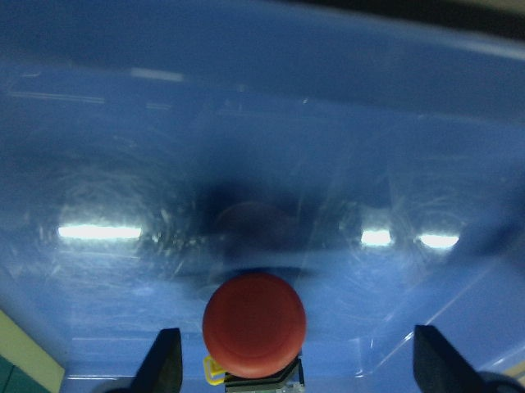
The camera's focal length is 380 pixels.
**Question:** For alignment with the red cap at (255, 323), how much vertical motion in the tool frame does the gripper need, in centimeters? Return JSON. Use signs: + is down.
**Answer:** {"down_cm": -1.5}

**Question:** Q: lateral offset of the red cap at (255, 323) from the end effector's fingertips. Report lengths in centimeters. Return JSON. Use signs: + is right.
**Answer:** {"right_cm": -1.6}

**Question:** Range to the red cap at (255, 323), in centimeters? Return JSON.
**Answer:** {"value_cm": 13.5}

